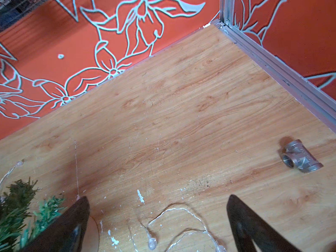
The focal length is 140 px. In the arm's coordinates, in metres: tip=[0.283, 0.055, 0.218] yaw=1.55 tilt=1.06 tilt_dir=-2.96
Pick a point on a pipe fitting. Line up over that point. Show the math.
Pipe fitting: pixel (299, 156)
Where the gripper would land: (197, 213)
Offset right in the picture ≈ 0.173 m
Offset up in the picture ≈ 0.073 m
Picture right, in the arm's axes = (cos(yaw), sin(yaw)) = (cos(1.55), sin(1.55)) = (0.021, 1.000)
Picture up, in the arm's axes = (-sin(yaw), cos(yaw)) = (-1.000, 0.021)
Move = offset right × picture right + offset up × picture up = 0.173 × (0.021, 1.000) + 0.073 × (-1.000, 0.021) = (-0.069, 0.175) m
Goal = tip + move = (0.283, 0.055) + (-0.069, 0.175) = (0.214, 0.230) m
Distance to move = √((-0.069)² + 0.175²) = 0.188 m
Lined up to begin with (within 0.02 m)? 0.188 ≥ 0.02, so no
